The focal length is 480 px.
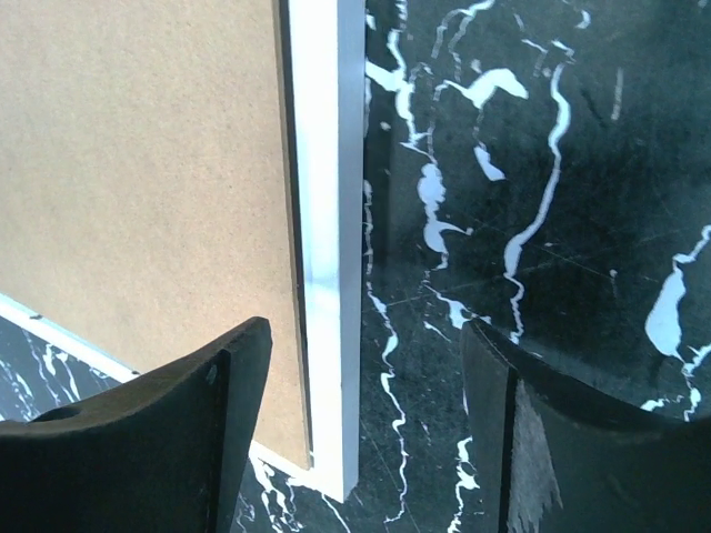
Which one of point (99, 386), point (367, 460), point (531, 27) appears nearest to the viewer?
point (531, 27)

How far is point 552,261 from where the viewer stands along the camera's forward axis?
0.135 metres

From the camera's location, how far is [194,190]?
17.9cm

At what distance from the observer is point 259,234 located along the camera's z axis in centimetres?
17.1

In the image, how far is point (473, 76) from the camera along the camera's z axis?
0.411ft

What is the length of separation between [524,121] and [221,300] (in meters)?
0.134

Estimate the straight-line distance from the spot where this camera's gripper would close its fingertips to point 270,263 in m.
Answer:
0.046

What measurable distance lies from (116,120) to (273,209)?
2.95 inches

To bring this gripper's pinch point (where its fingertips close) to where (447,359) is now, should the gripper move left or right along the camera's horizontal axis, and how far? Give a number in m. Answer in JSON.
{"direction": "right", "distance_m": 0.031}

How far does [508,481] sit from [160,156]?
0.518 feet

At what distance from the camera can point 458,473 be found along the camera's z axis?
196 millimetres

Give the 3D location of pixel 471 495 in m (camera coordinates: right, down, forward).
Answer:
(0.049, 0.096, 0.197)

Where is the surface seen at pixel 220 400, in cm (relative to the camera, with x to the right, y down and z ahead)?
(-2.9, 2.9, 10.4)

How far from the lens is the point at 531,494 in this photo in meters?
0.075

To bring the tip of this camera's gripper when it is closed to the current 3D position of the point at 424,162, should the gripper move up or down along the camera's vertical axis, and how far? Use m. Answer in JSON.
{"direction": "up", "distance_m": 0.050}

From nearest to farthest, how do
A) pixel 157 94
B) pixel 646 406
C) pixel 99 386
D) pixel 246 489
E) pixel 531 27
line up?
1. pixel 531 27
2. pixel 646 406
3. pixel 157 94
4. pixel 246 489
5. pixel 99 386

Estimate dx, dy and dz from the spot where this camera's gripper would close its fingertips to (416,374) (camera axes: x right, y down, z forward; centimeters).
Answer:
(2.1, 2.2, 3.5)

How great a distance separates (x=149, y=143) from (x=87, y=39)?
3.9 cm

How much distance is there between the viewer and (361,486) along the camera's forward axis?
238 mm

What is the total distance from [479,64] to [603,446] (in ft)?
0.337

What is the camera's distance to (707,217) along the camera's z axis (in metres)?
0.109

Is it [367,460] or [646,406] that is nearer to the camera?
[646,406]

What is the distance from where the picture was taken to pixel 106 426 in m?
0.066

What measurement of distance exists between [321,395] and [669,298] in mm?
131

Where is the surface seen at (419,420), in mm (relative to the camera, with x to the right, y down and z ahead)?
(26, 63, 194)

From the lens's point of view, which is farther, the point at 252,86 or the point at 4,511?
the point at 252,86

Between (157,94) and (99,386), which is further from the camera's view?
(99,386)
